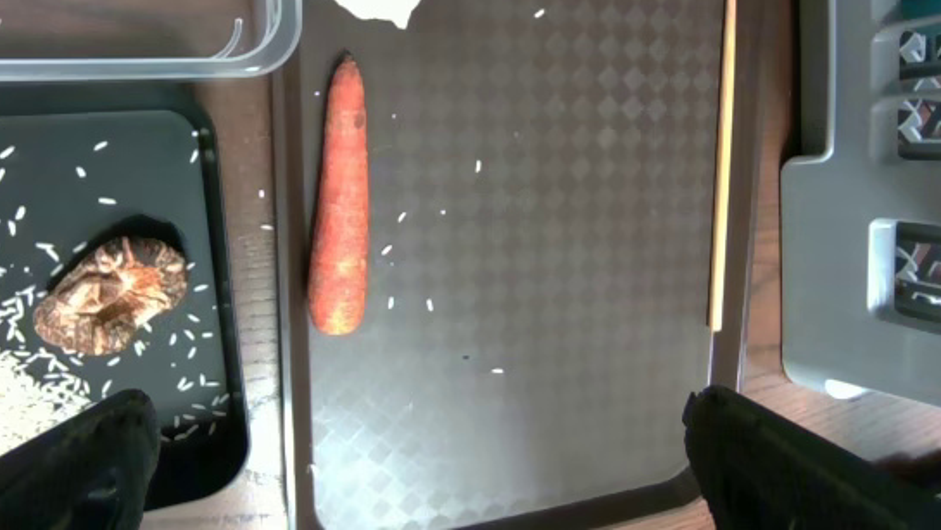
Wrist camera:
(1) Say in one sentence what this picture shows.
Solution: Seen from above, a large dark tray sits on a wooden surface among other containers, with food items and pale grains scattered around.
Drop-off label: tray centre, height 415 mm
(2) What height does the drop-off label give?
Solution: The label gives a height of 415 mm.
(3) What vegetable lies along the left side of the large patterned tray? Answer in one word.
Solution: Carrot
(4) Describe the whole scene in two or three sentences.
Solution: A large dark tray with a checked pattern lies on a wooden surface, holding a carrot, a thin wooden stick and a few stray white grains. To its left are a clear plastic container and a smaller black tray with a wrinkled brown item and a pile of white grains. A grey plastic item with openings is on the right, and two dark gripper fingers reach in from the bottom corners.
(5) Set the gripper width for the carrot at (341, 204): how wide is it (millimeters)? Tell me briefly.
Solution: About 26 mm, judging by the image.
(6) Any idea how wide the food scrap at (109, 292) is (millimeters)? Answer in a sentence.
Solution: My estimate is 39 mm.
